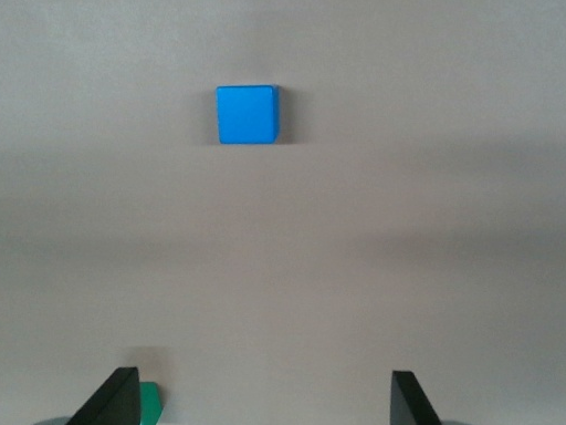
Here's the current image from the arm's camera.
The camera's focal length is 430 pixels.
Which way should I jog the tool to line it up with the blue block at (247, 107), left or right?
left
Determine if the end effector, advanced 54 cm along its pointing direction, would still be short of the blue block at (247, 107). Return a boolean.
false
